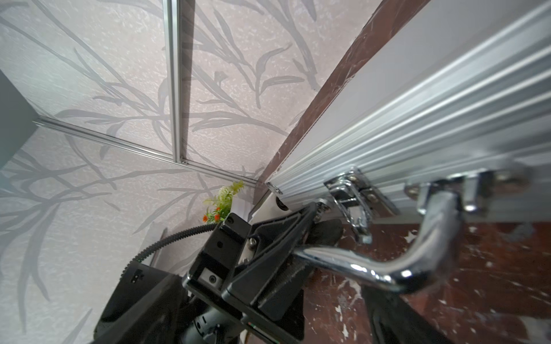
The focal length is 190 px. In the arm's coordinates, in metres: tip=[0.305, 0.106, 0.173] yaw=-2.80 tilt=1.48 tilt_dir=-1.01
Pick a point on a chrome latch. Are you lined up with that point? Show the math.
Chrome latch: pixel (362, 203)
Spot straight below the gripper: (490, 327)
Gap right in the picture ≈ 0.035 m (measured in the arm's xy plane; from this camera angle, the point appears left of the landing spot)
Gap up in the picture ≈ 0.034 m
Picture right, in the arm's axes = (cos(yaw), sin(yaw)) = (cos(-2.80), sin(-2.80)) = (-0.942, -0.335)
Picture up, in the arm's axes = (-sin(yaw), cos(yaw)) = (0.335, -0.942)
Move = gap right × picture right + gap up × picture up = 0.035 × (-0.942, -0.335) + 0.034 × (0.335, -0.942) = (-0.022, -0.044) m
Goal = tip + move = (0.305, 0.106) + (-0.022, -0.044) = (0.283, 0.062) m
Length of the move = √((-0.022)² + (-0.044)²) = 0.049 m
Lined up (within 0.02 m)? 0.049 ≥ 0.02, so no
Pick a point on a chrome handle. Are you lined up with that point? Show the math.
Chrome handle: pixel (423, 265)
Spot straight below the gripper: (490, 327)
Gap right in the picture ≈ 0.055 m (measured in the arm's xy plane; from this camera angle, the point appears left of the landing spot)
Gap up in the picture ≈ -0.011 m (measured in the arm's xy plane; from this camera angle, the point appears above the landing spot)
Picture right, in the arm's axes = (cos(yaw), sin(yaw)) = (cos(-2.80), sin(-2.80)) = (-0.942, -0.335)
Picture up, in the arm's axes = (-sin(yaw), cos(yaw)) = (0.335, -0.942)
Move = gap right × picture right + gap up × picture up = 0.055 × (-0.942, -0.335) + (-0.011) × (0.335, -0.942) = (-0.055, -0.008) m
Goal = tip + move = (0.305, 0.106) + (-0.055, -0.008) = (0.250, 0.098) m
Length of the move = √((-0.055)² + (-0.008)²) = 0.056 m
Lined up (within 0.02 m)? 0.056 ≥ 0.02, so no
